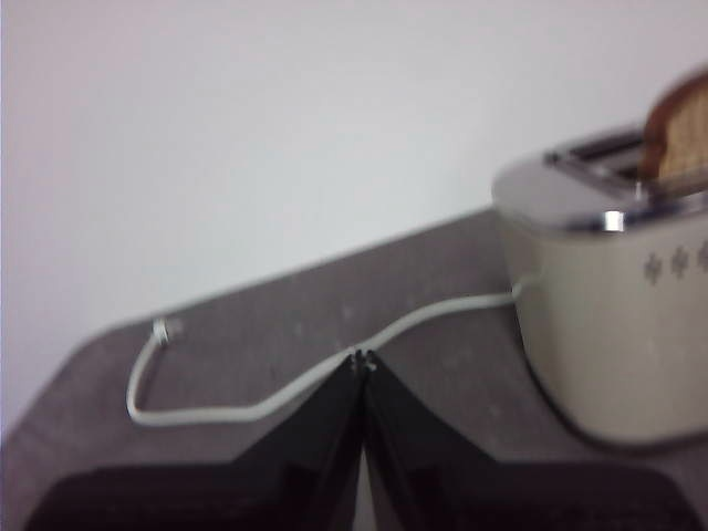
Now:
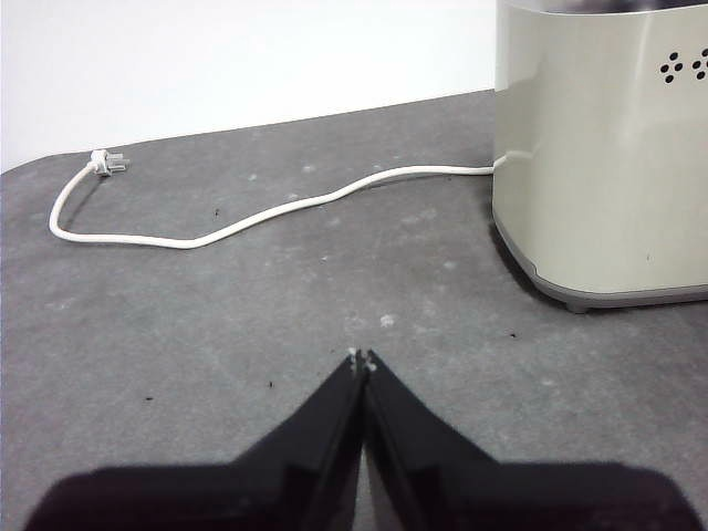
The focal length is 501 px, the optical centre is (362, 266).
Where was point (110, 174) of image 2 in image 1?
[172, 345]
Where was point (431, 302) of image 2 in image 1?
hidden
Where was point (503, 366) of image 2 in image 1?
hidden
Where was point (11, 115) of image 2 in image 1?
[79, 299]
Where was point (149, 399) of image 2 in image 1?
out of view
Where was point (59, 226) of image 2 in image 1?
[136, 407]
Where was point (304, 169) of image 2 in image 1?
[344, 314]
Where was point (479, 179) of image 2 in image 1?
[504, 310]
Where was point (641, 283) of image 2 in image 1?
[673, 428]
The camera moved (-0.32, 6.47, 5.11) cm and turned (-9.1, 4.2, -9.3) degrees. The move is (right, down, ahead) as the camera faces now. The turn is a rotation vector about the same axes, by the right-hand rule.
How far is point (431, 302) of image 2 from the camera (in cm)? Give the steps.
In image 1: hidden, so can't triangulate
Depth by eye ≈ 34.5 cm
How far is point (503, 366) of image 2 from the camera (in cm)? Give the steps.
In image 1: hidden, so can't triangulate
Depth by eye ≈ 28.7 cm
